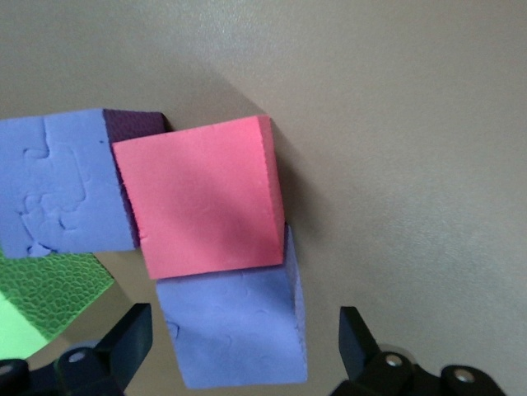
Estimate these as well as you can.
how far is the purple block at x=235, y=334 away from the gripper tips
No need to be exact.
=> 2 cm.
